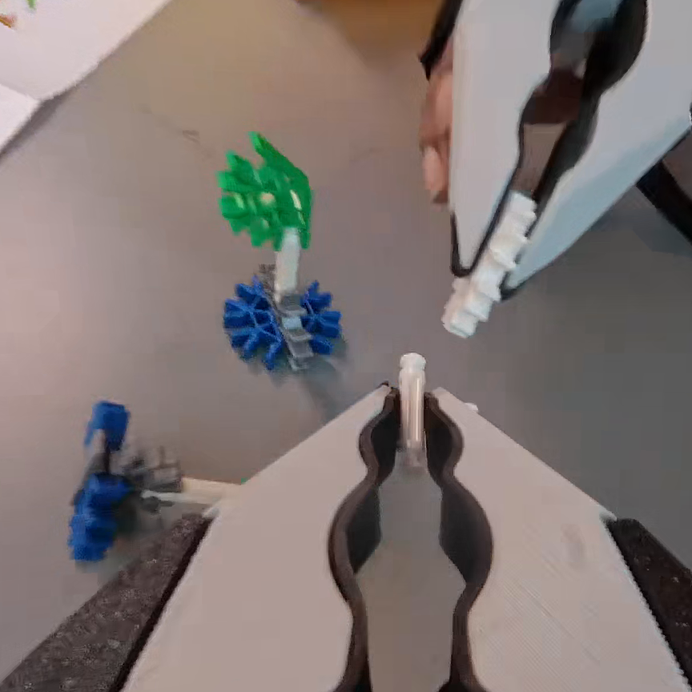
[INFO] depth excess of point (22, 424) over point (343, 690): 0.12 metres
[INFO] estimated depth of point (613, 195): 0.17 metres
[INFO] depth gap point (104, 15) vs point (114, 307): 0.10 metres
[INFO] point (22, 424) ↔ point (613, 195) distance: 0.17 metres
